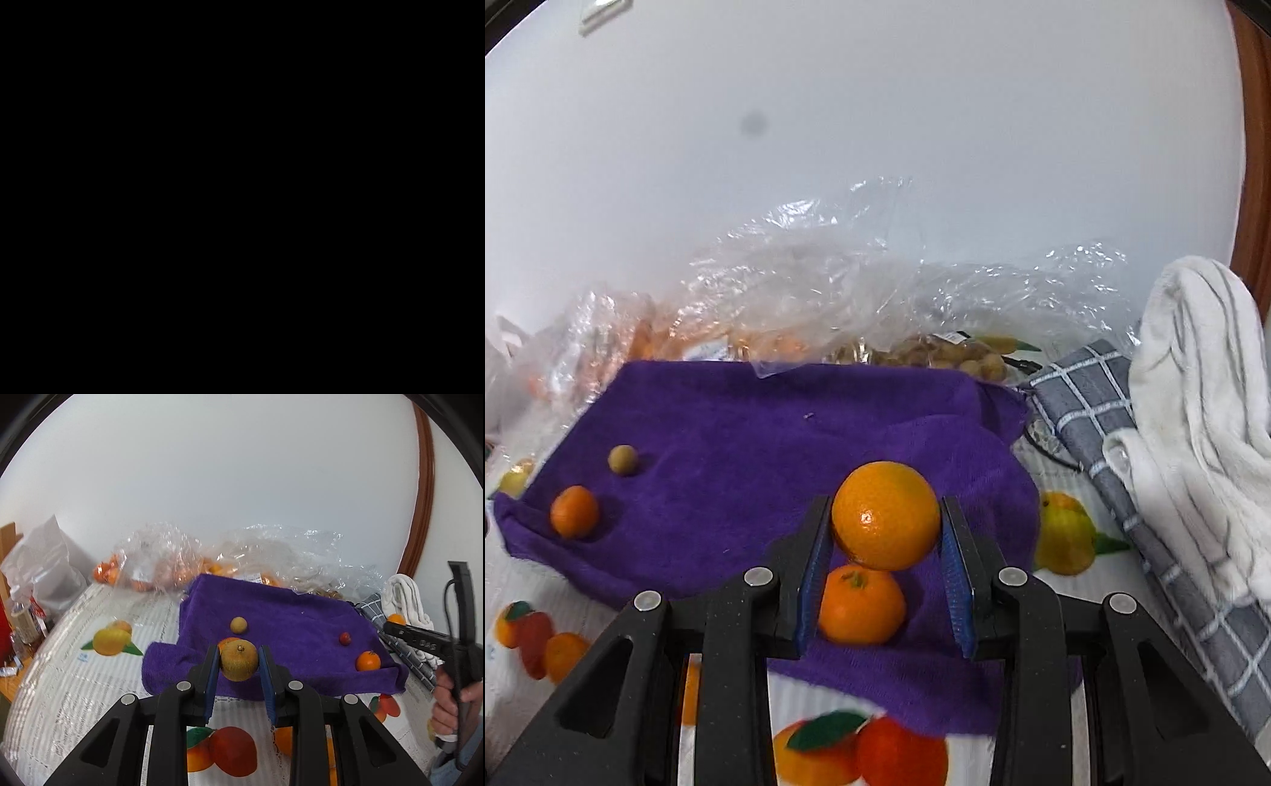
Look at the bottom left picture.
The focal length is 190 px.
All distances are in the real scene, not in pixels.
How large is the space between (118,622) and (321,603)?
0.377 m

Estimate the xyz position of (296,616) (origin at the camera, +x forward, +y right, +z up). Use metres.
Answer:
(0.339, 0.109, -0.024)

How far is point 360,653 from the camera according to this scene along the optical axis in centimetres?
26.8

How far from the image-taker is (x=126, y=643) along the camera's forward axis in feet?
0.656

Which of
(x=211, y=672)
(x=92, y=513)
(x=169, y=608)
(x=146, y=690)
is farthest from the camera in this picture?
(x=92, y=513)

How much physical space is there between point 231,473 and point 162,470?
0.502ft

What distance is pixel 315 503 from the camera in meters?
0.385

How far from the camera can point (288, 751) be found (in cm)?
12.1

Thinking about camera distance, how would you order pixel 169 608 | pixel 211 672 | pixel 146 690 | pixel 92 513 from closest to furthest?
pixel 211 672 → pixel 146 690 → pixel 169 608 → pixel 92 513

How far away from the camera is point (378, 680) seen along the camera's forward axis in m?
0.198

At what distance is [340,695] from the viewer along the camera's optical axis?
0.644 ft

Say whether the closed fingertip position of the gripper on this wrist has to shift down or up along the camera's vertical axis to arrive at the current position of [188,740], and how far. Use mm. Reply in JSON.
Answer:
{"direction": "down", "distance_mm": 86}

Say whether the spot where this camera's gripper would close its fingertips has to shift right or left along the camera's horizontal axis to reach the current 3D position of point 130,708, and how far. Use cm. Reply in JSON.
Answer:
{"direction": "left", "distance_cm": 4.5}

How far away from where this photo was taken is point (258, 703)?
0.580ft

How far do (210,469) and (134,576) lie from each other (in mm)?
272

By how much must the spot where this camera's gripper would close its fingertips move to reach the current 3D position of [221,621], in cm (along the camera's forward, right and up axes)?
(13.3, -2.4, 1.0)

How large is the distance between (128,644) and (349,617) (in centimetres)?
38.8

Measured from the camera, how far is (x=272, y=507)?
381mm

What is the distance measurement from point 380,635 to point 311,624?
20.5cm

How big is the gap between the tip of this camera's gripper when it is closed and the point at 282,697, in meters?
0.062

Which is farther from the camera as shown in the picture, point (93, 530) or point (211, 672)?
point (93, 530)

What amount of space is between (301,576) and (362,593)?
0.217 m

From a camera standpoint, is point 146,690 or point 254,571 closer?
point 146,690

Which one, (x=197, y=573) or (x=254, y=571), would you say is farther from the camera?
(x=254, y=571)

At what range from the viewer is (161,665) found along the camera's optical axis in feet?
0.487

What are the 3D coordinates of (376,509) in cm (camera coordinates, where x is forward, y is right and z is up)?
(39.7, 42.5, 29.2)

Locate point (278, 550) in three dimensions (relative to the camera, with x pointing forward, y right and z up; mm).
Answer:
(389, 87, 118)
